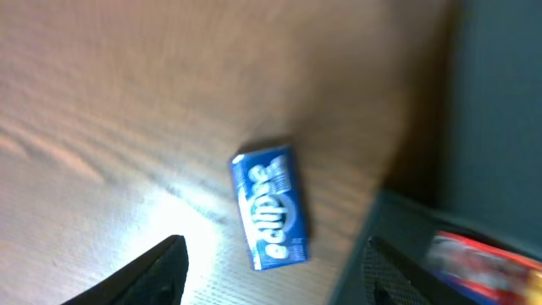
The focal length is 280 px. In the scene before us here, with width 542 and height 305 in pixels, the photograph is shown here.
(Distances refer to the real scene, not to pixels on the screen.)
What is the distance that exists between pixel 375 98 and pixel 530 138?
0.286 ft

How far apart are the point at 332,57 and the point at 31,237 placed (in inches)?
10.18

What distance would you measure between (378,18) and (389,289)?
0.182m

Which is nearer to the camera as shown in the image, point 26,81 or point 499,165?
point 499,165

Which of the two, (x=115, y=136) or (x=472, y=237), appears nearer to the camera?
(x=472, y=237)

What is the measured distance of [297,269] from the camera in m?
0.201

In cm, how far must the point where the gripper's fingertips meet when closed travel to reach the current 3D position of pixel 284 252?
8.9

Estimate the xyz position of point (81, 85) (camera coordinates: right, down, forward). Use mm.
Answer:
(-139, -49, 198)

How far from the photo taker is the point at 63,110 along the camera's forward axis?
0.199m

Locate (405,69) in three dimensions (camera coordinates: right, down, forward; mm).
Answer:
(93, -59, 194)

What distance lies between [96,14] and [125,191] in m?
0.129

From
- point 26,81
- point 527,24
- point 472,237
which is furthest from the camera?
point 26,81

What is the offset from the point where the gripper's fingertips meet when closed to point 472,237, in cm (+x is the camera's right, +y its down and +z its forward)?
(9.1, 0.5, 2.8)

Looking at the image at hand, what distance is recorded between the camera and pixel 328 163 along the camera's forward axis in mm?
197

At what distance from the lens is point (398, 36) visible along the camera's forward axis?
19.3 centimetres

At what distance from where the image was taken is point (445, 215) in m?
0.124

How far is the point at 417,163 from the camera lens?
0.196m

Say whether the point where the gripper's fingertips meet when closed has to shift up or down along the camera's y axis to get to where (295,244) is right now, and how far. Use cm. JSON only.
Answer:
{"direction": "down", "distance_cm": 2.6}

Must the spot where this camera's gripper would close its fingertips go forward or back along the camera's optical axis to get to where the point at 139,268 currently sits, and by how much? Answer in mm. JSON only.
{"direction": "back", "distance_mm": 27}

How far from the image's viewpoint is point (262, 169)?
176 mm

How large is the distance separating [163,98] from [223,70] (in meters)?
0.047

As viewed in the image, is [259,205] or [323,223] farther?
[323,223]

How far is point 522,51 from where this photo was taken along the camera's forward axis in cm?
16.0

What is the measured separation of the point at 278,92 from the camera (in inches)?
7.71

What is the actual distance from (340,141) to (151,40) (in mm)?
153

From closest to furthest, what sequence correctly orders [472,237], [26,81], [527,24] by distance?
[472,237], [527,24], [26,81]

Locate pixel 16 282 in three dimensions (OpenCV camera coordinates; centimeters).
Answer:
(-19.3, 9.7, 20.5)
